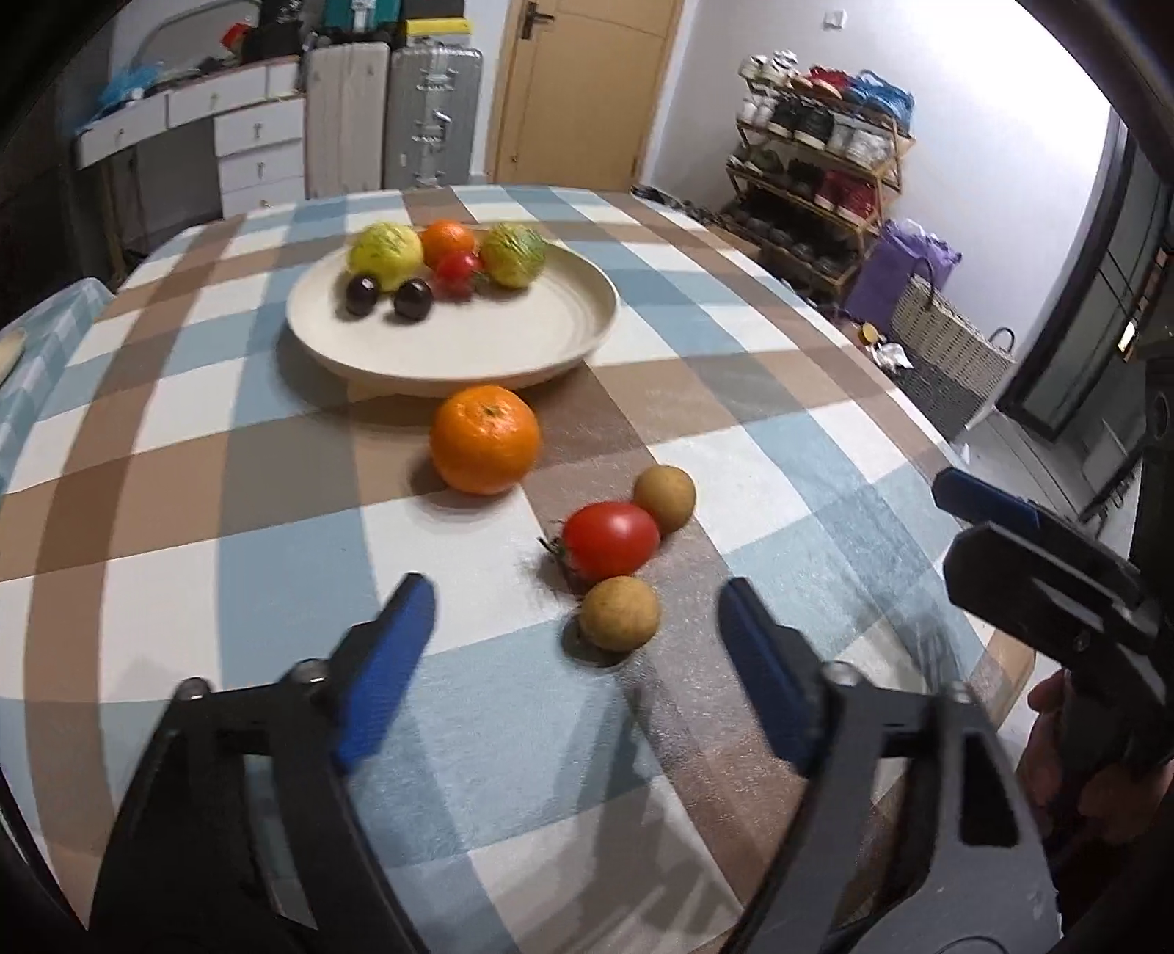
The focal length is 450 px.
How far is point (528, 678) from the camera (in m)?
0.145
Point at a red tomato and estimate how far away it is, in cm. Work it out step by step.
Location: (613, 538)
Edge pixels: (559, 548), (658, 531)
Span in pixels = √((658 - 559)² + (548 - 531)²) = 100 px
Physical span ≈ 3.8 cm
Distance = focal length · physical span / span in pixels = 450 · 3.8 / 100 = 17.1 cm
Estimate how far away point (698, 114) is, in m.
2.122
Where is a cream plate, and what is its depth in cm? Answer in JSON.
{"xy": [511, 339], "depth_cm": 27.7}
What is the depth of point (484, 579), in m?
0.169
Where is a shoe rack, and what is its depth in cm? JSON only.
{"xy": [886, 180], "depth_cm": 120.4}
